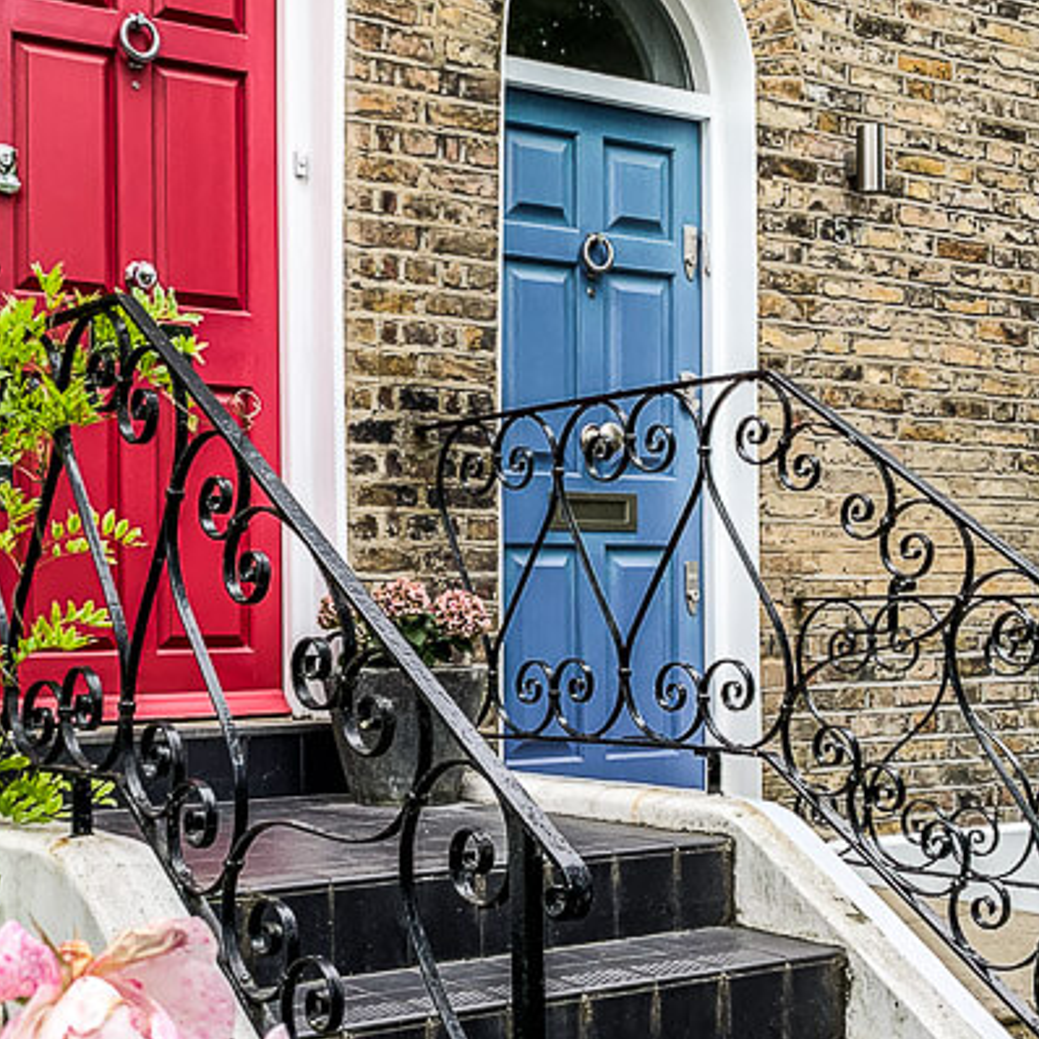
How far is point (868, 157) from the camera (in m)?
5.836
